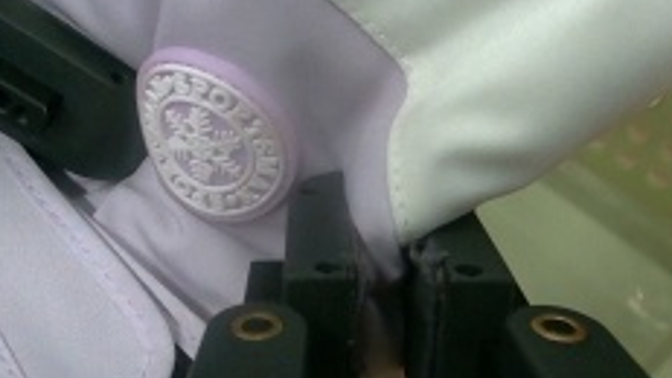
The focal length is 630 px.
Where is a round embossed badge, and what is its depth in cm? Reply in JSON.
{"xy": [216, 141], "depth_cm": 9.1}
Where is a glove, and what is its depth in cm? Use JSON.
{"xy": [391, 18], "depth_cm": 7.8}
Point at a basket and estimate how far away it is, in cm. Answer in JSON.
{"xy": [644, 236], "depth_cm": 27.9}
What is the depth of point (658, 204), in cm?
27.6
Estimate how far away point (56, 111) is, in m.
0.098
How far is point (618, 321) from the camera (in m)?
0.257
